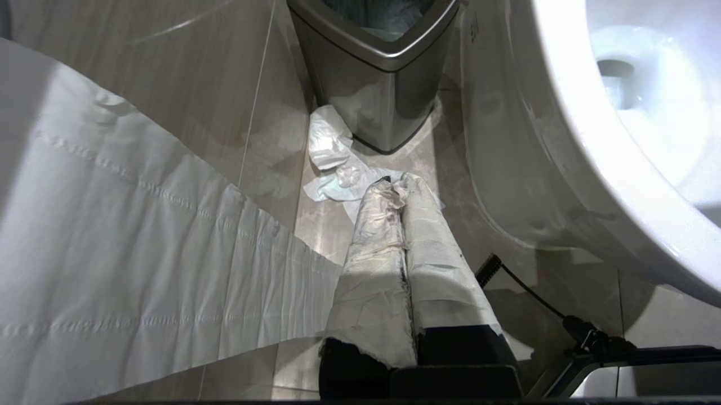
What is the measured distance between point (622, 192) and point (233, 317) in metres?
0.305

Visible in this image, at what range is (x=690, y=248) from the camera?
28.4cm

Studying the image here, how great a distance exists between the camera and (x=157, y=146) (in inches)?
6.14

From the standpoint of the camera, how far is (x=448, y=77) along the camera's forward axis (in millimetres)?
864

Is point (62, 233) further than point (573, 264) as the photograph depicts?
No

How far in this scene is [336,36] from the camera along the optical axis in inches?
20.38

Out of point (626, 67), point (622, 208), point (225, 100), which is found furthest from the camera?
point (626, 67)

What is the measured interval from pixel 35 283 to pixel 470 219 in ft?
2.384

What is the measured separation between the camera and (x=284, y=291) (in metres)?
0.357

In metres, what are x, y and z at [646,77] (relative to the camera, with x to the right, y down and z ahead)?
(0.398, -0.178, 0.532)

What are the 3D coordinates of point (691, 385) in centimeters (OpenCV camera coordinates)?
(36.5, 20.7, 41.9)

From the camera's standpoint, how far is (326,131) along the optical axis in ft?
2.539

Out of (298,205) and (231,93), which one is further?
(298,205)

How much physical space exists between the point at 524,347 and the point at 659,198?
0.491 meters

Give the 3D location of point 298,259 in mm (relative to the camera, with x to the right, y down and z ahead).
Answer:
(-76, 62, 407)

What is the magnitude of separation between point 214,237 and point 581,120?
0.980 ft

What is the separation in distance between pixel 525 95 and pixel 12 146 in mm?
407

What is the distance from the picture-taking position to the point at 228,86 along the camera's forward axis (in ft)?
1.374

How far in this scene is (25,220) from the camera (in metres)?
0.106

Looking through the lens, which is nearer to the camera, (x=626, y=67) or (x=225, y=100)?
(x=225, y=100)

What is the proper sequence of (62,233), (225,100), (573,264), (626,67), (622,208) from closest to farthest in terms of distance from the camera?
(62,233)
(622,208)
(225,100)
(626,67)
(573,264)

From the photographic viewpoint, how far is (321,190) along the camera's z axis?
0.757m

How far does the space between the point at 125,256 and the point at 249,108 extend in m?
0.368
